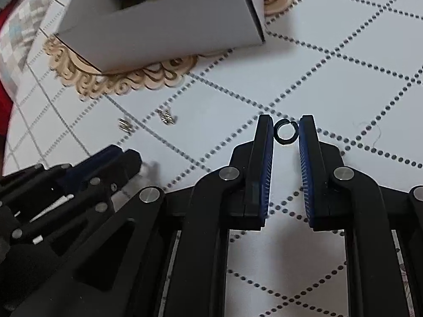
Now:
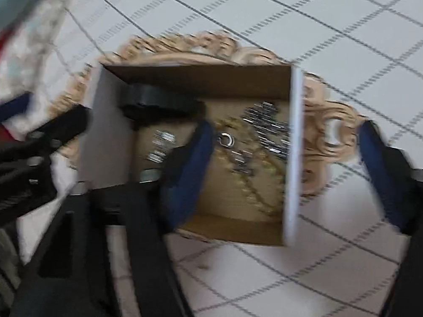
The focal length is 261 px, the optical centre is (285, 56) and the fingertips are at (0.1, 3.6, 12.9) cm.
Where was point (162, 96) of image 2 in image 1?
out of view
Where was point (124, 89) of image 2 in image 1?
out of view
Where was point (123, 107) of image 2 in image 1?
out of view
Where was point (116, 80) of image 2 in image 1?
out of view
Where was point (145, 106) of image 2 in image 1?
out of view
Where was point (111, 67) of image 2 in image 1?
out of view
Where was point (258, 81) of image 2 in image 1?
out of view
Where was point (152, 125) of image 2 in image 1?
[136, 4]
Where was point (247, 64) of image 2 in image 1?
out of view
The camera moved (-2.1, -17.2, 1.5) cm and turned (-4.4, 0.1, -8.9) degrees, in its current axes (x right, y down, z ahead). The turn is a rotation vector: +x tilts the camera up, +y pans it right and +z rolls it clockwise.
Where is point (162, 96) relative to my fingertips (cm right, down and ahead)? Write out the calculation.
In image 1: out of view, so can't triangulate
Depth by eye ≈ 20.3 cm
Right of the camera ≈ -10.4 cm
Down from the camera ≈ 3.4 cm
From the fingertips = (right, down, depth) − fingertips = (-10.4, 3.4, 20.3) − (0.1, 3.6, 12.9) = (-10.5, -0.2, 7.4) cm
Would the fingertips close on that exact spot? no
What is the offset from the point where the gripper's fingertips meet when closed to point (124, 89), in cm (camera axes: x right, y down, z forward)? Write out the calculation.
In image 1: out of view, so can't triangulate
Depth by eye ≈ 20.2 cm
Right of the camera ≈ -14.5 cm
Down from the camera ≈ 2.9 cm
From the fingertips = (right, down, depth) − fingertips = (-14.5, 2.9, 20.2) − (0.1, 3.6, 12.9) = (-14.6, -0.7, 7.3) cm
Would the fingertips close on that exact spot? no
